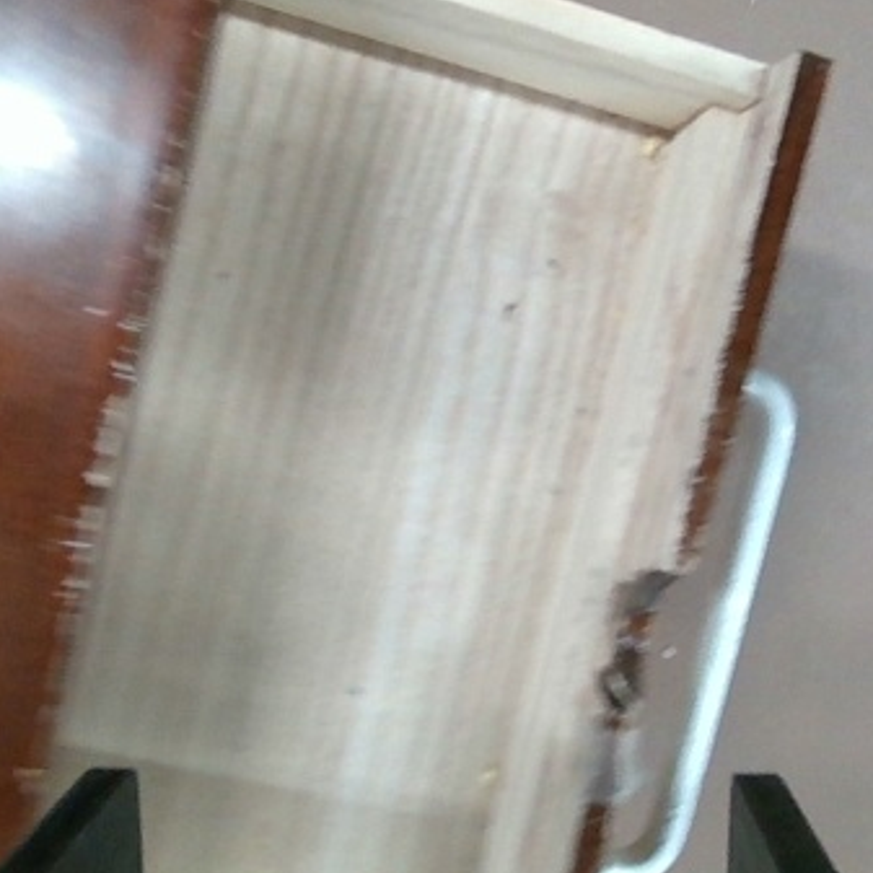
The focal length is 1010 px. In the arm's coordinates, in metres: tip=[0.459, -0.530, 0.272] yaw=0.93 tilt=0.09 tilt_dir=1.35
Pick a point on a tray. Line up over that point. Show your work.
Tray: at (410, 462)
Spot straight below the gripper: (424, 614)
Offset right in the picture ~ -0.003 m
Offset up in the picture ~ 0.050 m
Picture right, in the arm's axes = (cos(yaw), sin(yaw)) = (cos(0.93), sin(0.93)) = (0.598, 0.802)
Picture up, in the arm's axes = (-sin(yaw), cos(yaw)) = (-0.802, 0.598)
Move = offset right * picture right + offset up * picture up = -0.003 * (0.598, 0.802) + 0.050 * (-0.802, 0.598) = (-0.042, 0.027) m
New position = tip + move = (0.459, -0.530) + (-0.042, 0.027) = (0.417, -0.503) m
Length of the move = sqrt((-0.042)**2 + 0.027**2) = 0.050 m
Lined up before the move (within 0.02 m)? 0.050 >= 0.02, so no
